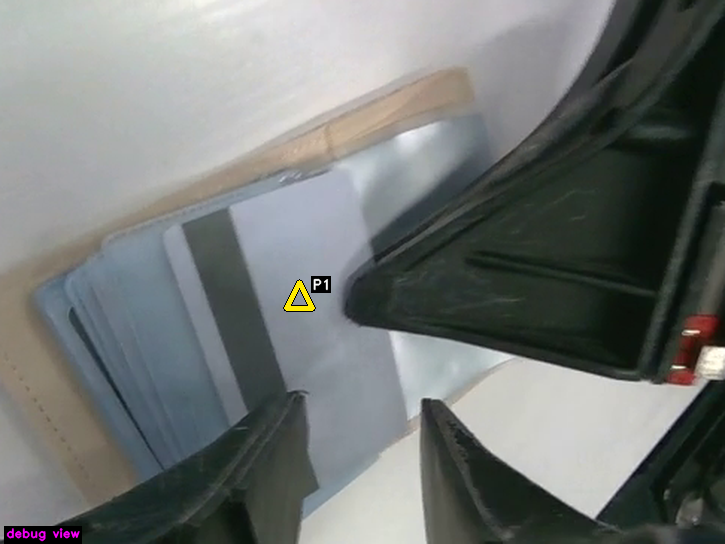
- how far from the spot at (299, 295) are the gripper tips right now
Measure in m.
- My estimate: 0.038 meters.
